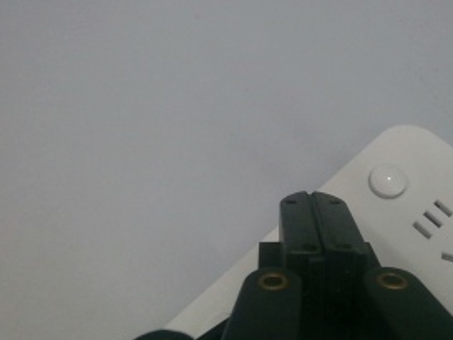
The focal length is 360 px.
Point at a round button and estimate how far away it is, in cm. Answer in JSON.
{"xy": [389, 178], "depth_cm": 14.1}
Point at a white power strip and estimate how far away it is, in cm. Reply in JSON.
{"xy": [440, 218], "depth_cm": 13.6}
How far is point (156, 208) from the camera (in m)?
0.175
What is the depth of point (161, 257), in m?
0.166
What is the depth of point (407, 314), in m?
0.058
